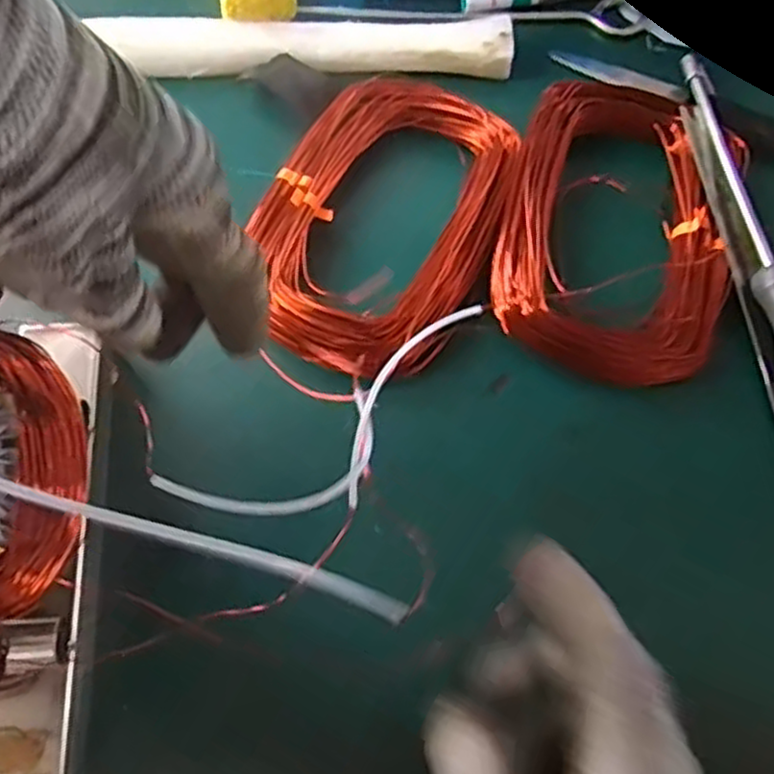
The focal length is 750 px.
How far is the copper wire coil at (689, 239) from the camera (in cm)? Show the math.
Opposite edges: (609, 84), (609, 383)
Real span ≈ 15.8 cm
Span in the image = 383 - 84 = 299 px
Depth = focal length * real span / span in the image = 750 * 15.8 / 299 = 39.6 cm
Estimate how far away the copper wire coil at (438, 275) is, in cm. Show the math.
Opposite edges: (459, 96), (296, 356)
Real span ≈ 16.3 cm
Span in the image = sqrt((459 - 296)^2 + (356 - 96)^2) = 307 px
Depth = focal length * real span / span in the image = 750 * 16.3 / 307 = 39.8 cm
